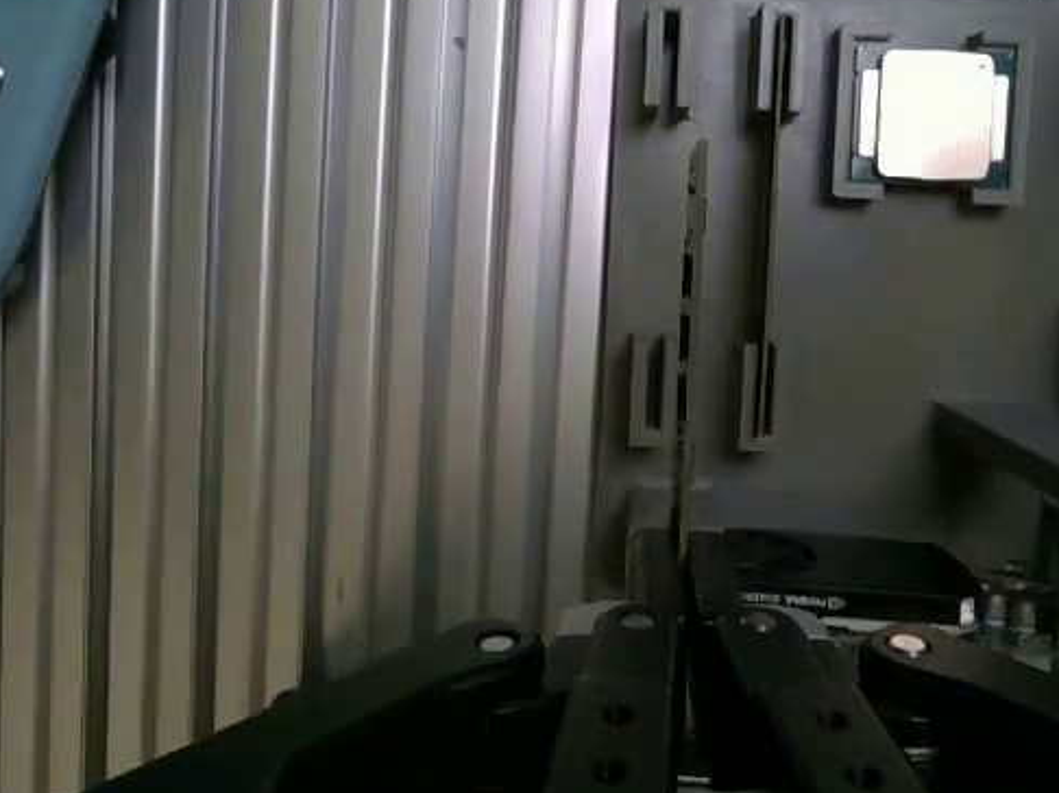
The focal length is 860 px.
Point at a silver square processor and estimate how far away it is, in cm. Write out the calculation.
Pixel: (935, 123)
Edge pixels: (939, 51), (939, 179)
Size in the image = 179 - 51 = 128 px
Physical size: about 4.2 cm
Depth = focal length * physical size / size in the image = 860 * 4.2 / 128 = 28.2 cm
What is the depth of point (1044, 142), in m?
0.29
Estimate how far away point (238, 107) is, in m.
0.30
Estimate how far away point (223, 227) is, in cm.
30.6
